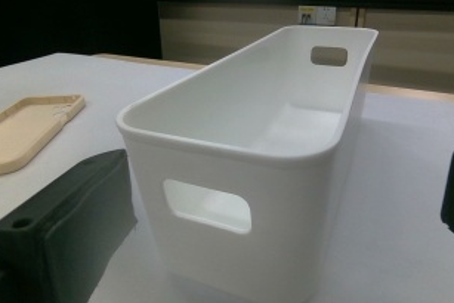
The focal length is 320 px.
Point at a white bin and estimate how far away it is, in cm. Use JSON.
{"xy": [232, 135], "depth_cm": 26.2}
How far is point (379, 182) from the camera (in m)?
0.26
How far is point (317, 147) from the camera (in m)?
0.31
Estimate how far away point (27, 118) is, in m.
0.38
